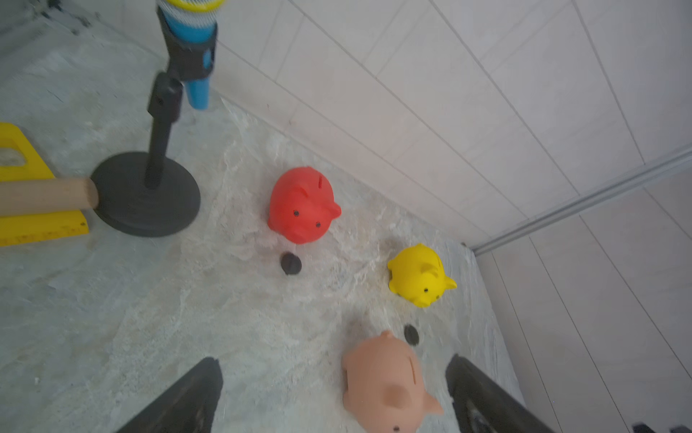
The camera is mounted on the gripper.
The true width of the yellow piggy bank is eleven centimetres.
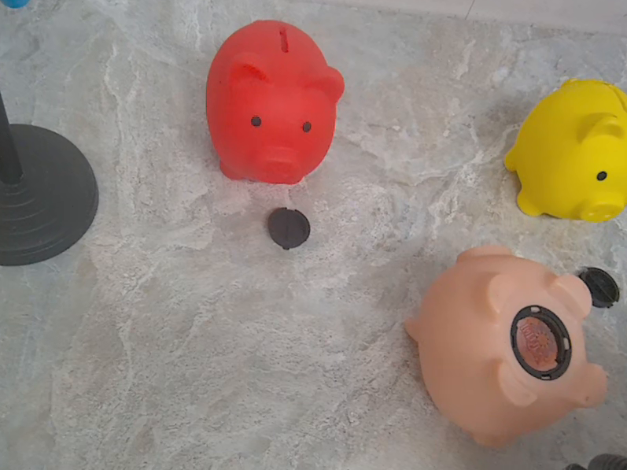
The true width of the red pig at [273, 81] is ten centimetres.
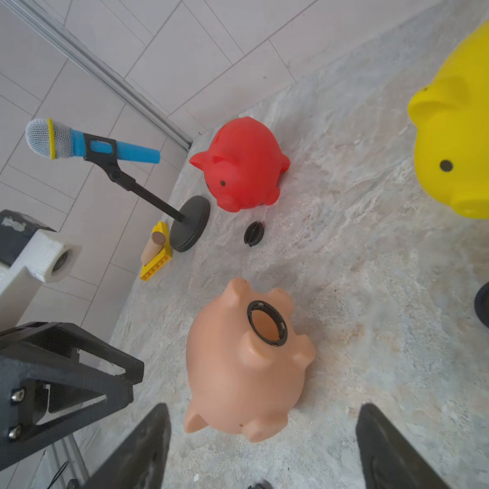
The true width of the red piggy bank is eleven centimetres.
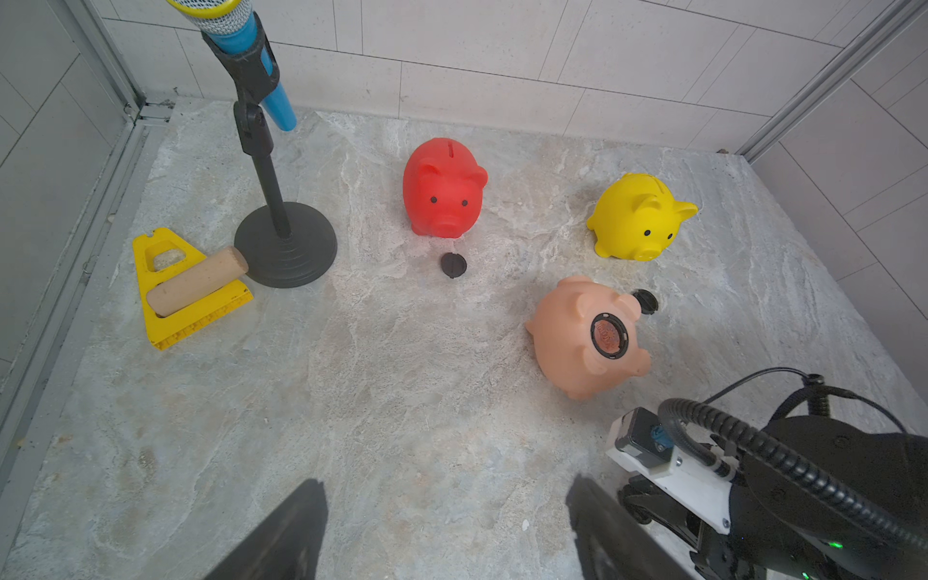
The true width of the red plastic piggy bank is ten centimetres.
